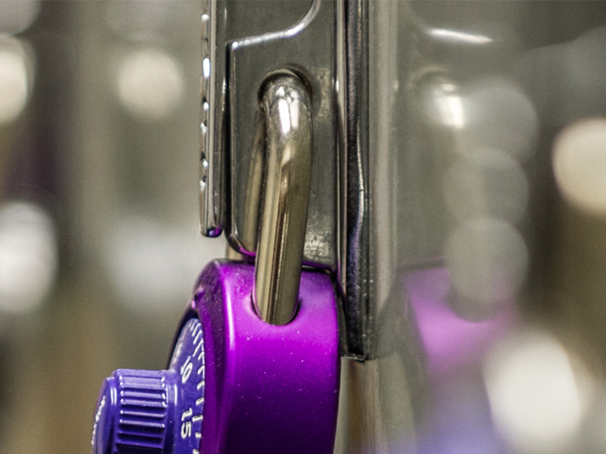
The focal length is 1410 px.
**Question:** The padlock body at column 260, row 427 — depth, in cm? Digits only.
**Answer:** 20.7

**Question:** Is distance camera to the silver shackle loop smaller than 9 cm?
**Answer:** no

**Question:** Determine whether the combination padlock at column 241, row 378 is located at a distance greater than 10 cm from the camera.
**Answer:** yes

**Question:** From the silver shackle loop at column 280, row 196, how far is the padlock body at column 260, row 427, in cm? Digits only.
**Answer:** 3.4

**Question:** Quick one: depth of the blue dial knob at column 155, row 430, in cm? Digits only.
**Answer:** 22.8

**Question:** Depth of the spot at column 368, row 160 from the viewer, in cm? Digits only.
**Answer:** 21.6

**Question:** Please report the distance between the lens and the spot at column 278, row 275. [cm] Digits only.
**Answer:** 20.9

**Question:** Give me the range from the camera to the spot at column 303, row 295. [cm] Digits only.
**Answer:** 21.4

